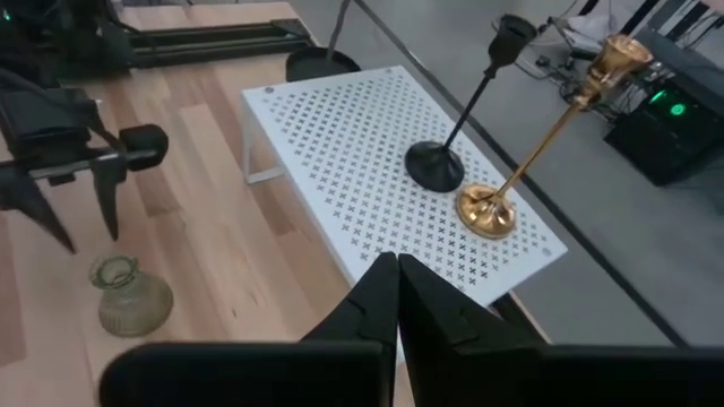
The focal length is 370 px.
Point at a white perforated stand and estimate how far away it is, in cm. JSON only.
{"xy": [343, 122], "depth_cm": 41.7}
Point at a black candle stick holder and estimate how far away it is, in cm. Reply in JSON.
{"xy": [433, 164], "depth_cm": 38.6}
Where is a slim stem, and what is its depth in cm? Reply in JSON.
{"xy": [571, 111], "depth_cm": 28.0}
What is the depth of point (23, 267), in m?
0.39
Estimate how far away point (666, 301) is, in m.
1.78
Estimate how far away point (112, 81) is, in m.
0.57
